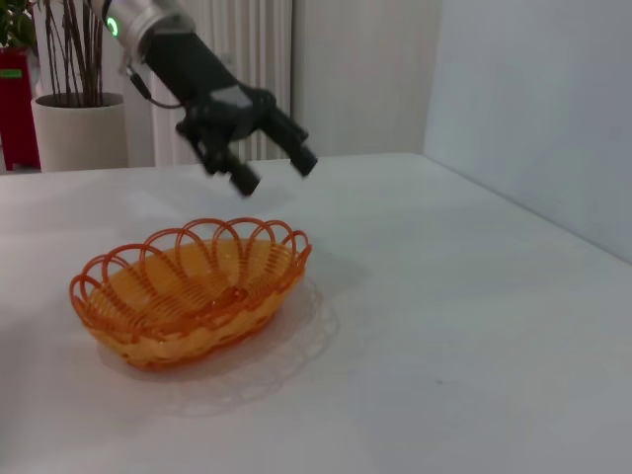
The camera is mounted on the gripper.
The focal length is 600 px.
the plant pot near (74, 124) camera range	205.9 centimetres.
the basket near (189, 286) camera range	43.2 centimetres.
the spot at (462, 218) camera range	60.3 centimetres.
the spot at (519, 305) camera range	43.9 centimetres.
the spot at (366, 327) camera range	40.2 centimetres.
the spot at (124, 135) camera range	211.4 centimetres.
